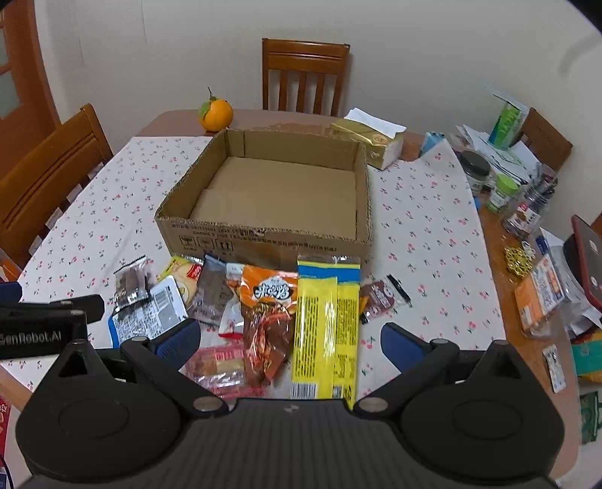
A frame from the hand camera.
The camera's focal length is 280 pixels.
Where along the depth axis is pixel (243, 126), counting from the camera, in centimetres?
It's roughly 61.7 centimetres from the lens.
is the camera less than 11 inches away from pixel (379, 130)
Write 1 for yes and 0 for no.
0
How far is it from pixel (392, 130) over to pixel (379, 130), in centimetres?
About 3.1 centimetres.
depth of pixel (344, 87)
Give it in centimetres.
Roughly 114.1 centimetres.
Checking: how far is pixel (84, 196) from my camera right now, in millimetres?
Maybe 448 millimetres.
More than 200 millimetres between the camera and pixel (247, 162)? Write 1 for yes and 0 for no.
1
